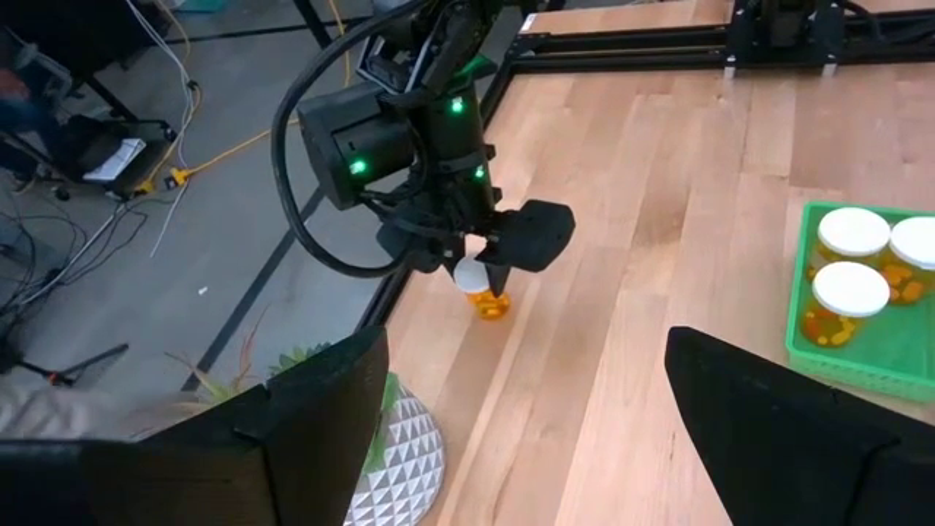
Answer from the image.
<question>With pixel x growing to the right, is the cap near x=907, y=247's x-coordinate smaller or larger than the gripper's in the camera image?</question>
<answer>larger</answer>
<question>If someone said the camera shows the cap near x=907, y=247 on the gripper's left, would you disagree or agree?</question>
<answer>disagree</answer>
